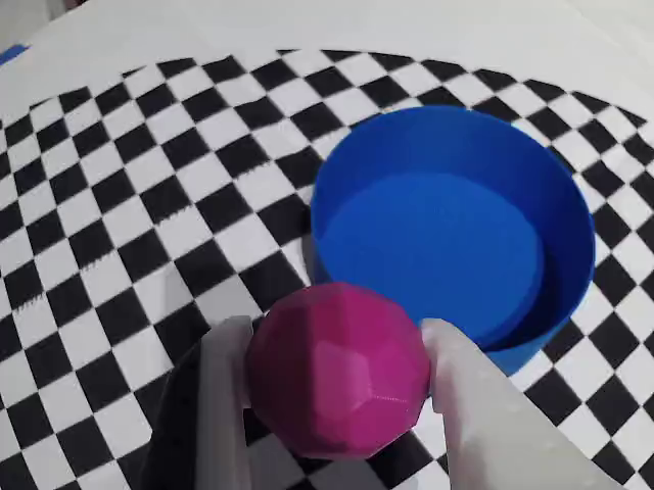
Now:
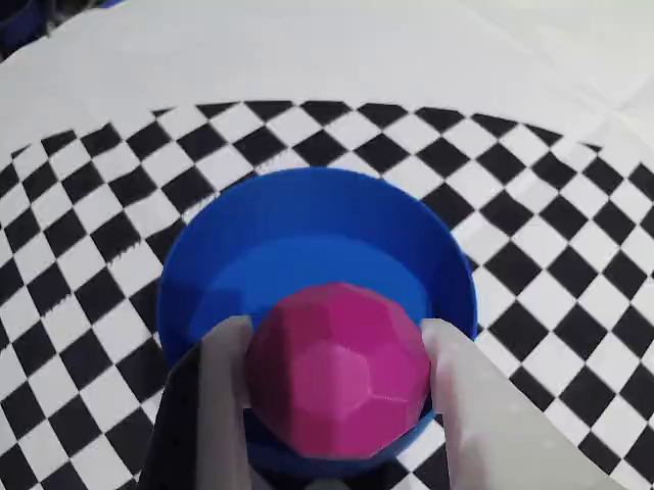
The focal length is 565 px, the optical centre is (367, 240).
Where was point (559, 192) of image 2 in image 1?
[645, 168]
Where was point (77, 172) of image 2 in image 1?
[198, 95]
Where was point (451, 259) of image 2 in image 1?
[570, 201]
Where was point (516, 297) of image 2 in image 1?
[611, 251]
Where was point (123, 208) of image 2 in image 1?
[250, 131]
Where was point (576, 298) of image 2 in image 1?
out of view
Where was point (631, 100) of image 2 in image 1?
out of view
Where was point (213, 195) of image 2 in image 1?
[341, 129]
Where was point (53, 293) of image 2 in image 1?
[169, 204]
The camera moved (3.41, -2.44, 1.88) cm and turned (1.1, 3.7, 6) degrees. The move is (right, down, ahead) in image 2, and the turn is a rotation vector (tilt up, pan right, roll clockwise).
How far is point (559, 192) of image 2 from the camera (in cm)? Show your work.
Match in image 1: (645, 168)
Lens distortion: too large to triangulate
Depth by eye ≈ 25.2 cm
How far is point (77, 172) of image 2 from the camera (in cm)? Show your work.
Match in image 1: (198, 95)
Lens distortion: too large to triangulate
Depth by eye ≈ 24.1 cm
